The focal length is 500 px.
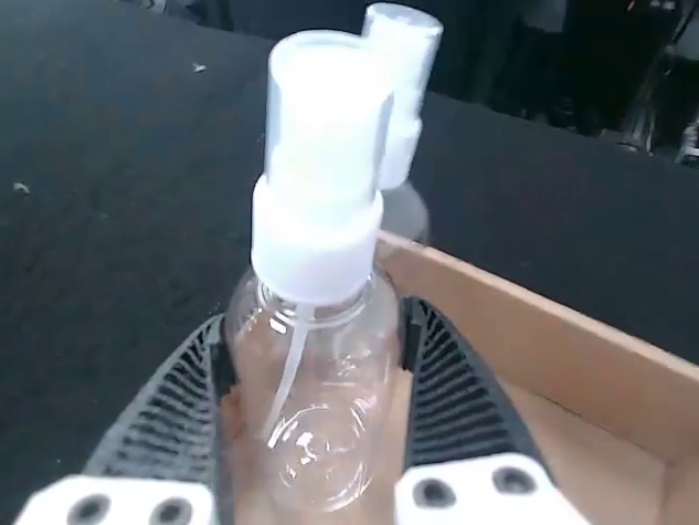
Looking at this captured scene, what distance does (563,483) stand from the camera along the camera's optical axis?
7.29 inches

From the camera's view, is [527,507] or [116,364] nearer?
[527,507]

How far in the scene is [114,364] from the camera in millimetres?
219

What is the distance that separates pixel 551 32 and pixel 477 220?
56.1cm

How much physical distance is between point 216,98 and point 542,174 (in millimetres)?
219

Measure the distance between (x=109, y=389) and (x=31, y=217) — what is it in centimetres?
12.5

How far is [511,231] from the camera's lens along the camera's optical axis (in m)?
0.268

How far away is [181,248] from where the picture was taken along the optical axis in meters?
0.260

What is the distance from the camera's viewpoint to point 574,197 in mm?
284

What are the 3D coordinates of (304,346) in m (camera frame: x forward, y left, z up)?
(0.103, 0.009, -0.017)

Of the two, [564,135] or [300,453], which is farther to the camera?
[564,135]

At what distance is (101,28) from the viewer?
1.346 feet

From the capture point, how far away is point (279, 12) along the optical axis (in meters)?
0.658

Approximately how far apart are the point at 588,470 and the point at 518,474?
0.133m

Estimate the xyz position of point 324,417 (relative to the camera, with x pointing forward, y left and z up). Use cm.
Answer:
(11.9, 0.6, -3.6)

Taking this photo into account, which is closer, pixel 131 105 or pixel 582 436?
pixel 582 436

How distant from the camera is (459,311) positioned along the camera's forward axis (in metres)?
0.185

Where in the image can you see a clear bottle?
(317, 396)
